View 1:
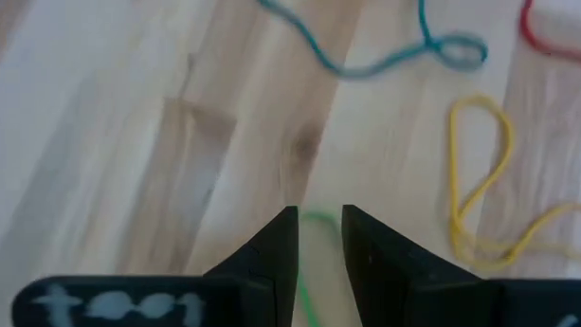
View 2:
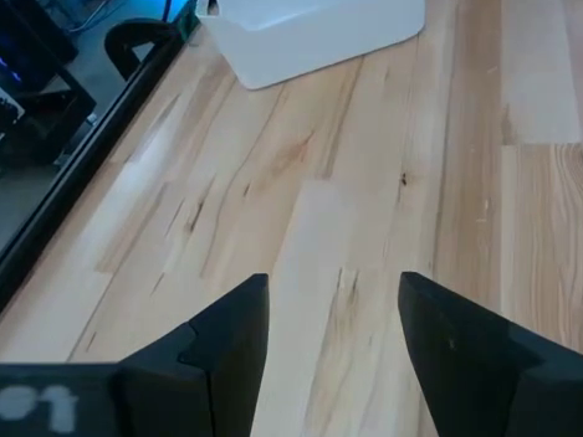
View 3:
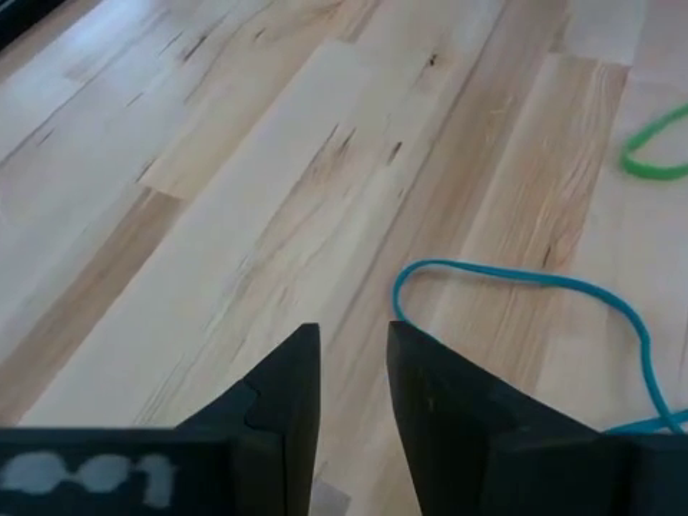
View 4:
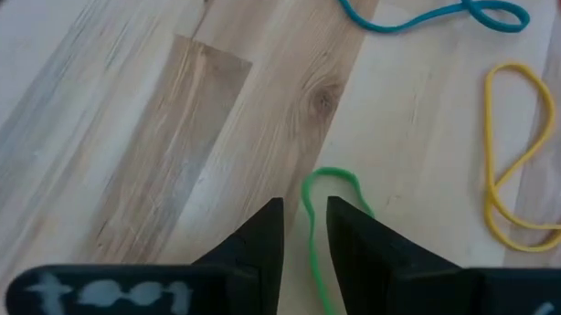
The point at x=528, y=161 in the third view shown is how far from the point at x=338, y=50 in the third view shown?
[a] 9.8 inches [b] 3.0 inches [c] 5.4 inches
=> c
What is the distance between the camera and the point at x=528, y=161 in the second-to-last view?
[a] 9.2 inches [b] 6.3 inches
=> a
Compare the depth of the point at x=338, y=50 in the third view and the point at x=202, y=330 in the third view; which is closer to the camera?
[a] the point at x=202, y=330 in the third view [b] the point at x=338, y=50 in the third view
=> a
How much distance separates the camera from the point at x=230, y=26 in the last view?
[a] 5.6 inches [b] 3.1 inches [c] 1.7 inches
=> a
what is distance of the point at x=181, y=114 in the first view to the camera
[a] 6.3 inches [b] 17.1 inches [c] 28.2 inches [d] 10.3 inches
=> a
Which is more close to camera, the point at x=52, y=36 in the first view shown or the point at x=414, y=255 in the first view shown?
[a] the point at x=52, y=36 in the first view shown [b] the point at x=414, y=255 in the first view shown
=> b
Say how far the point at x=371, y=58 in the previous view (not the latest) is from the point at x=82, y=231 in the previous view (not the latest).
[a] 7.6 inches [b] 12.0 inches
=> a
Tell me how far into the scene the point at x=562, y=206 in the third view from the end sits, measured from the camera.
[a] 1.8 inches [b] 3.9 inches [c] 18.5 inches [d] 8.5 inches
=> d
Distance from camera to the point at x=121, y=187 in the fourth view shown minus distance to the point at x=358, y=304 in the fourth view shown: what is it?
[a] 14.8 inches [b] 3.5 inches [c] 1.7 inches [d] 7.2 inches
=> c
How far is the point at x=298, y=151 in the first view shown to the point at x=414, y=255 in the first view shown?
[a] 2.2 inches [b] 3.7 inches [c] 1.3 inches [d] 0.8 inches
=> b
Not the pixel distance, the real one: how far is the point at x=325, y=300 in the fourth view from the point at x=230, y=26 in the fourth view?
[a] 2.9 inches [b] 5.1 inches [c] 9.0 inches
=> b
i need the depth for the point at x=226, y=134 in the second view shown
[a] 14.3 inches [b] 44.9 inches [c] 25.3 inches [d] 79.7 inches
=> a
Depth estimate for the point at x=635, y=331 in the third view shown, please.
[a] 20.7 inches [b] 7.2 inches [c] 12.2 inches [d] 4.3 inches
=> b
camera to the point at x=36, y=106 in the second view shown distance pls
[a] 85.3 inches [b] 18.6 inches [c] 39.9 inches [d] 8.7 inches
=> a
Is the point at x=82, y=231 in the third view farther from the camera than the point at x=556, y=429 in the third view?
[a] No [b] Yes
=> b
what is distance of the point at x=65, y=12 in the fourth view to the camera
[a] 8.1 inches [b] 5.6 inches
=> b
